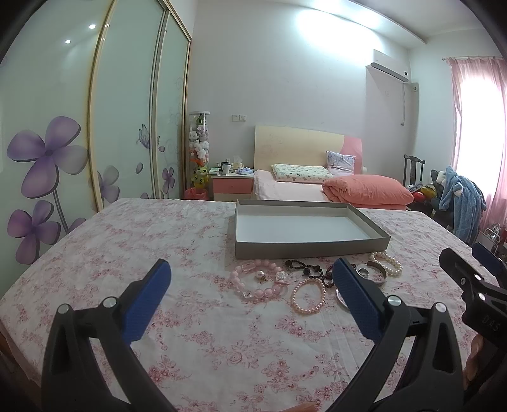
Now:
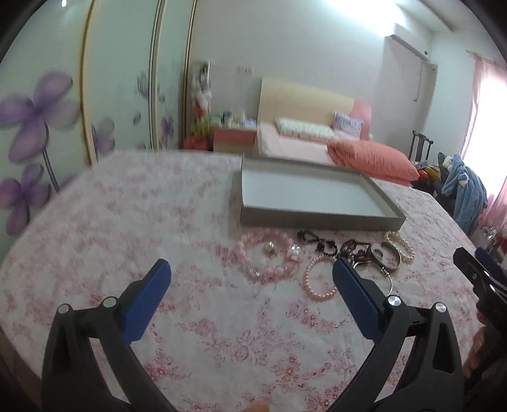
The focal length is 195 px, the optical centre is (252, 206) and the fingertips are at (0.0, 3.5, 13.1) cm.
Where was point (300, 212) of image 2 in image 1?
[288, 244]
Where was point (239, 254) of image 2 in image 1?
[234, 281]
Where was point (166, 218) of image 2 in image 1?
[171, 255]
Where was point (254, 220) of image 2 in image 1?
[246, 253]
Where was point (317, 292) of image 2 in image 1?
[303, 308]
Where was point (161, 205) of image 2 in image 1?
[167, 245]
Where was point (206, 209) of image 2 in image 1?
[205, 247]
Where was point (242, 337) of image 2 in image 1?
[236, 345]
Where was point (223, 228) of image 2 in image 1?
[220, 262]
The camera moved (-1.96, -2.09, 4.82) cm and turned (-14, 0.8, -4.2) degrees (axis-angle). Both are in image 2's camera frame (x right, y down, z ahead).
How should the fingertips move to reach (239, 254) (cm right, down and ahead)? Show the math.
Same point in image 1: (234, 281)
Lens distortion: too large to triangulate
Depth ~ 23.8 cm
Right of the camera = (x - centre x) * depth / focal length = (239 - 252) * 23.8 / 195 = -1.6 cm
Down from the camera = (y - centre y) * depth / focal length = (254 - 206) * 23.8 / 195 = 5.9 cm
Offset = (right, down, depth) - fingertips = (-1.6, 5.9, 23.8) - (0.0, 3.5, 13.1) = (-1.6, 2.4, 10.7) cm
Is that point where the fingertips would close? no
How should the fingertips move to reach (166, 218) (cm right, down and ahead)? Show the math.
Same point in image 1: (171, 255)
Lens distortion: too large to triangulate
Depth ~ 27.6 cm
Right of the camera ~ -13.2 cm
Down from the camera ~ 1.7 cm
Offset = (right, down, depth) - fingertips = (-13.2, 1.7, 27.6) - (0.0, 3.5, 13.1) = (-13.2, -1.8, 14.5) cm
Is that point where the fingertips would close? no
